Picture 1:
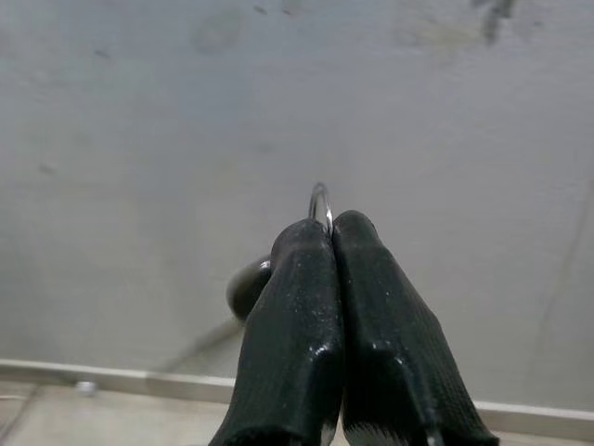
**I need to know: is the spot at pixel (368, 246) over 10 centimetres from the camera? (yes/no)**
No

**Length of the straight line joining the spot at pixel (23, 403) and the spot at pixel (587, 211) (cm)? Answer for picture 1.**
125.6 centimetres

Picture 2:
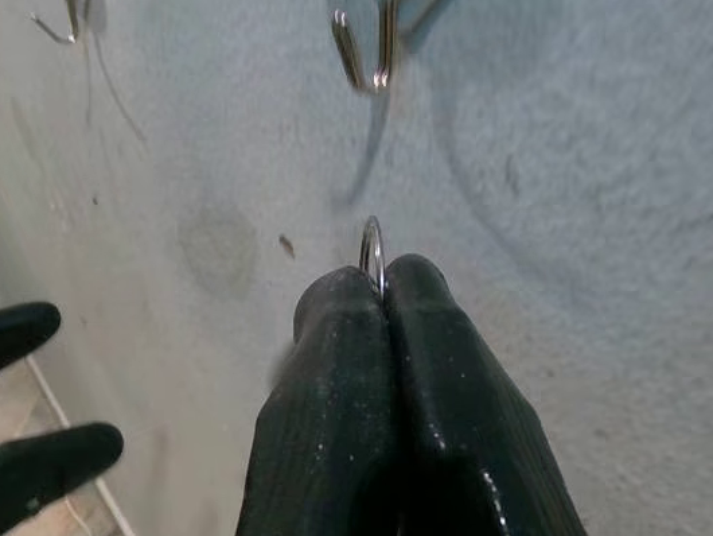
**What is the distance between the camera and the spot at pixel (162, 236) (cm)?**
30.7 centimetres

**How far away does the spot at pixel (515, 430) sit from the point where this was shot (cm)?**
6.1 centimetres

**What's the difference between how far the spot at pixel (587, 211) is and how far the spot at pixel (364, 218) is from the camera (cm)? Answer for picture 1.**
46.5 centimetres

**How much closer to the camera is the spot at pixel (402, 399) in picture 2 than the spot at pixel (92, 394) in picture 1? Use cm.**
85.8 centimetres

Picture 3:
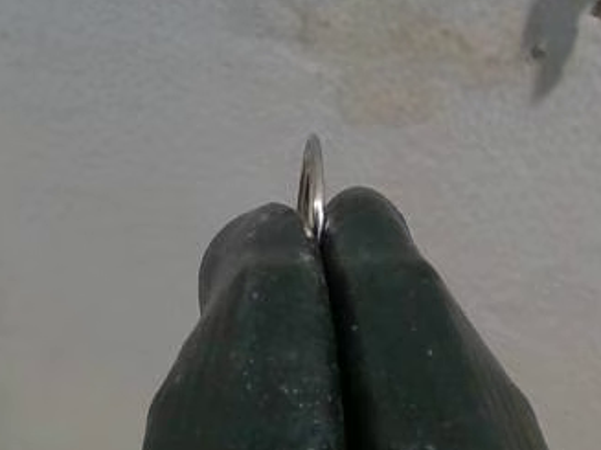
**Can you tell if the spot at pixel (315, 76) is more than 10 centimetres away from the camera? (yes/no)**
Yes

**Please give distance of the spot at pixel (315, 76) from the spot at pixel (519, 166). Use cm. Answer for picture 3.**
8.2 centimetres

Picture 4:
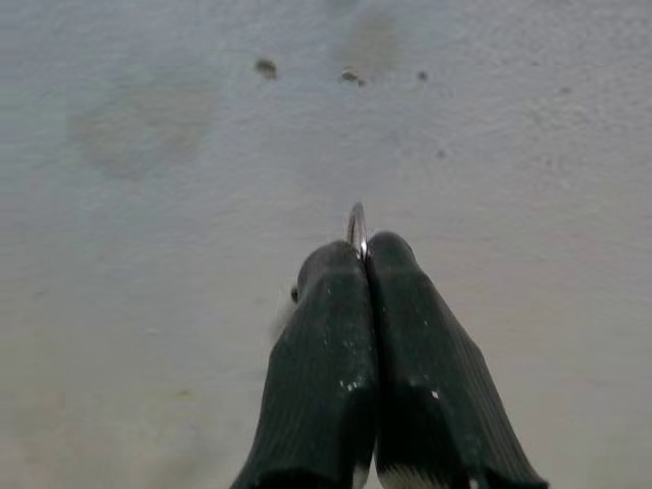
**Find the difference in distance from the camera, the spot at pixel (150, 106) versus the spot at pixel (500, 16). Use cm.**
2.9 centimetres

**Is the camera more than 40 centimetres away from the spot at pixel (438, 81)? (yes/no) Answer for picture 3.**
No

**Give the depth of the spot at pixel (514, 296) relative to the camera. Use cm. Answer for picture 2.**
13.4 centimetres

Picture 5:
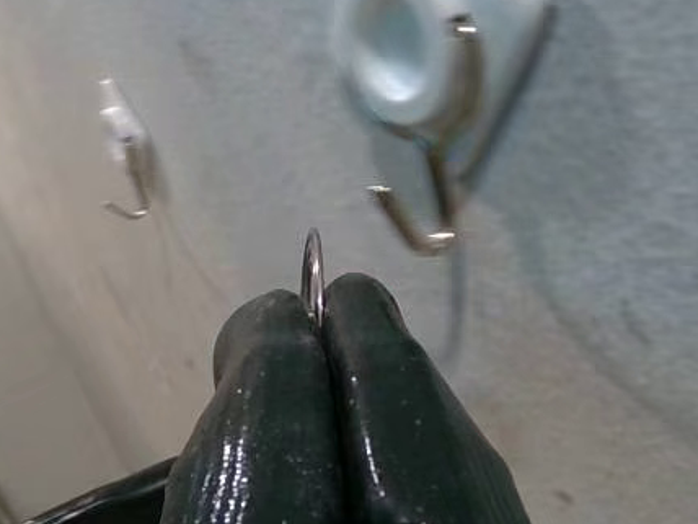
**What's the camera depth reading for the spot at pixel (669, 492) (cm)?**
13.1 centimetres

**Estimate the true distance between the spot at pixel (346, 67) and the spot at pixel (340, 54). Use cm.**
0.3 centimetres

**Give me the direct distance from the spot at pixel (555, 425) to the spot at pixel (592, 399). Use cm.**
1.6 centimetres

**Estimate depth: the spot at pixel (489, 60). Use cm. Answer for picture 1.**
47.1 centimetres

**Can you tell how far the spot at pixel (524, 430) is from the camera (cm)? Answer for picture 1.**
81.5 centimetres

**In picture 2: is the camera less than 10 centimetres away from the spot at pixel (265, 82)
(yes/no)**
No

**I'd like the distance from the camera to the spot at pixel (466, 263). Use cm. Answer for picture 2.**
14.2 centimetres

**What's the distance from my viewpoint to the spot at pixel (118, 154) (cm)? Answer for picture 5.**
32.4 centimetres

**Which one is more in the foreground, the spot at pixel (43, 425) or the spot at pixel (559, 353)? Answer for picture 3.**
The spot at pixel (559, 353)

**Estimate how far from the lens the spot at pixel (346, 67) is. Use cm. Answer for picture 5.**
13.9 centimetres

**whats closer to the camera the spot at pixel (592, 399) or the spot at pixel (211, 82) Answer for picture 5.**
The spot at pixel (592, 399)

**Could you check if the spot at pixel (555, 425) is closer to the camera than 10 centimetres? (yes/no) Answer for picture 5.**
No

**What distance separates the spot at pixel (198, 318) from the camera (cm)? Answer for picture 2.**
30.9 centimetres

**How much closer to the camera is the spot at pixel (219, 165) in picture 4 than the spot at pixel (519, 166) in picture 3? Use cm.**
7.9 centimetres

